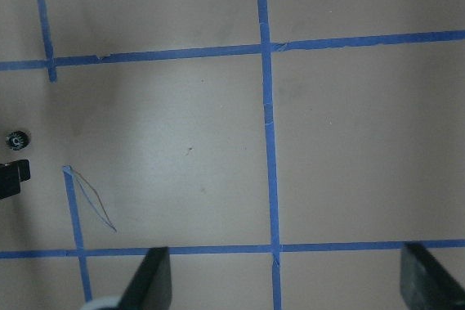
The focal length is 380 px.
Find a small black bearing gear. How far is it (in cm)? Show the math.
Pixel: (18, 139)
Edges: (10, 133), (24, 147)
Apparent size = sqrt((24 - 10)**2 + (147 - 133)**2) = 20 px
Real size ~ 2.3 cm
Distance from the camera = focal length * real size / apparent size = 380 * 2.3 / 20 = 43.7 cm
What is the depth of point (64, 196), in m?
0.46
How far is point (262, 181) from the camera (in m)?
0.45
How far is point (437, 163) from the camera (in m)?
0.43
